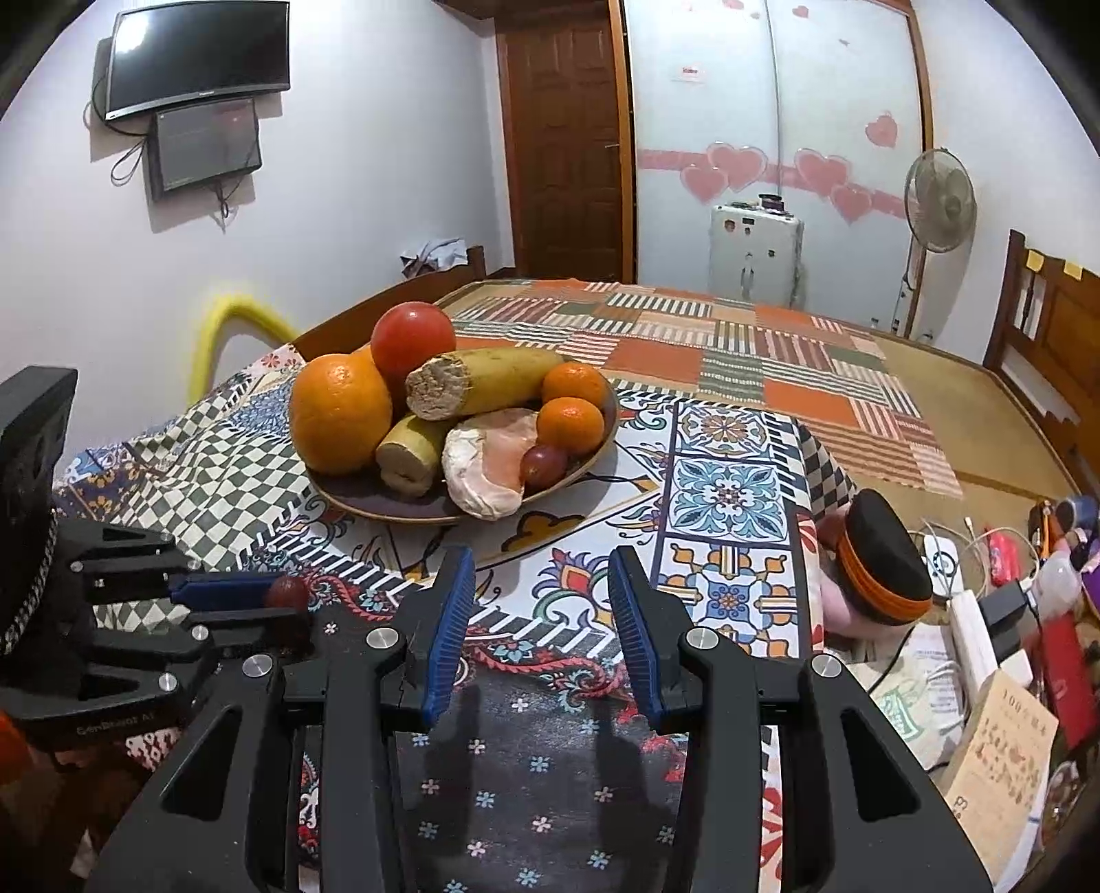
[request] If I flick the brown plate seen at (361, 494) sideways toward whichever left-or-right border of the image is farthest, does it go right or left?
1. right
2. left
[reply] 1.
[request] Would you be wrong to say the brown plate seen at (361, 494) is in neither the centre nor the right of the picture?
1. no
2. yes
[reply] 1.
